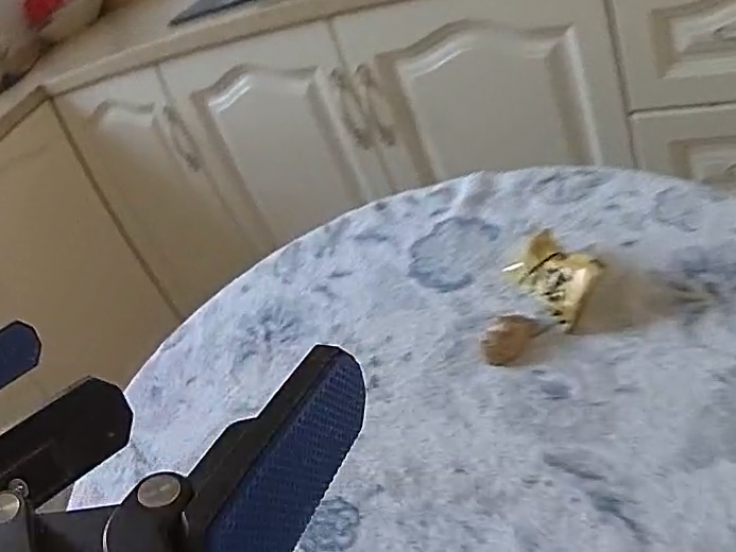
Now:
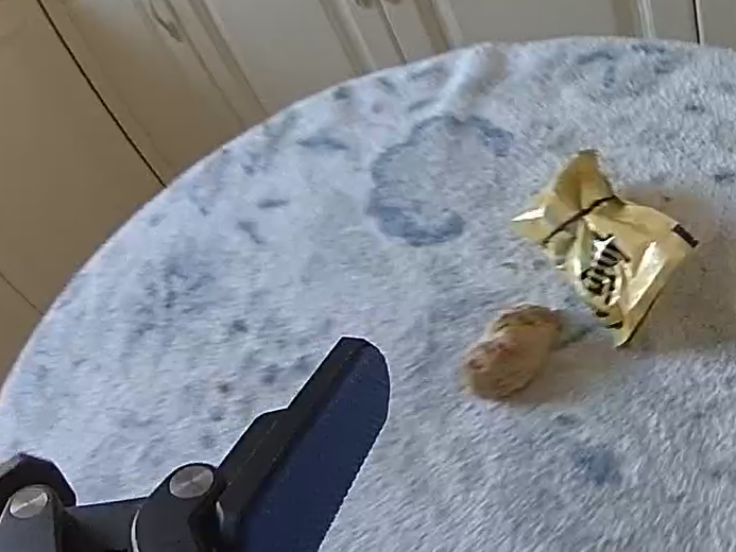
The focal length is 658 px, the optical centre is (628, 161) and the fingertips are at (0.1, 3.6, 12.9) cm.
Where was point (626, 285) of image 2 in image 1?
[569, 293]
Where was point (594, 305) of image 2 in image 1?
[552, 309]
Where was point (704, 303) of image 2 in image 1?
[615, 307]
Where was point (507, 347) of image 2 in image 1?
[503, 332]
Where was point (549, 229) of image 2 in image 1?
[525, 272]
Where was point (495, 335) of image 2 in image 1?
[495, 327]
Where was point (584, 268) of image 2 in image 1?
[546, 289]
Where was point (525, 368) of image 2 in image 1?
[514, 344]
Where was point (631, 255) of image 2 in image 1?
[572, 276]
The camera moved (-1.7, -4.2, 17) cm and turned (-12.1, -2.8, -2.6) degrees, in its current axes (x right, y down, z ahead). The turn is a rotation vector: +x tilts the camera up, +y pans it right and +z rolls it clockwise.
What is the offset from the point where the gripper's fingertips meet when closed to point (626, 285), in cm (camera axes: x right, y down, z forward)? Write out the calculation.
Match in image 1: (569, 293)
Lens distortion: small
Without the rotation = (569, 293) rotated by (12.1, 2.8, 2.6) degrees = (600, 150)
Parallax in y = 150 − 285 = -135 px
Pixels from centre = 150 − 161 = -11 px
Depth = (focal length × move down − pixels from centre × move ahead) / parallax = (658 × (-4.2) − (-11) × 17) / (-135) = (-2763.6 − (-187)) / (-135) = -2576.6 / (-135) = 19.1 cm
Right of the camera = (x − centre x) × depth / focal length = (626 − 628) × 19.1 / 658 = -0.1 cm
Down from the camera = (y − centre y) × depth / focal length = (285 − 161) × 19.1 / 658 = 3.6 cm
From the fingertips = (right, down, depth) − fingertips = (-0.1, 3.6, 19.1) − (0.1, 3.6, 12.9) = (-0.2, 0.0, 6.2) cm
Between the fingers? no
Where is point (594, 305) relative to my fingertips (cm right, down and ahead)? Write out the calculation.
Match in image 1: (552, 309)
Lens distortion: small
Without the rotation = (552, 309) rotated by (12.1, 2.8, 2.6) degrees = (583, 165)
Parallax in y = 165 − 305 = -140 px
Pixels from centre = 165 − 161 = 4 px
Depth = (focal length × move down − pixels from centre × move ahead) / parallax = (658 × (-4.2) − 4 × 17) / (-140) = (-2763.6 − 68) / (-140) = -2831.6 / (-140) = 20.2 cm
Right of the camera = (x − centre x) × depth / focal length = (594 − 628) × 20.2 / 658 = -1.0 cm
Down from the camera = (y − centre y) × depth / focal length = (305 − 161) × 20.2 / 658 = 4.4 cm
From the fingertips = (right, down, depth) − fingertips = (-1.0, 4.4, 20.2) − (0.1, 3.6, 12.9) = (-1.1, 0.8, 7.3) cm
Between the fingers? no
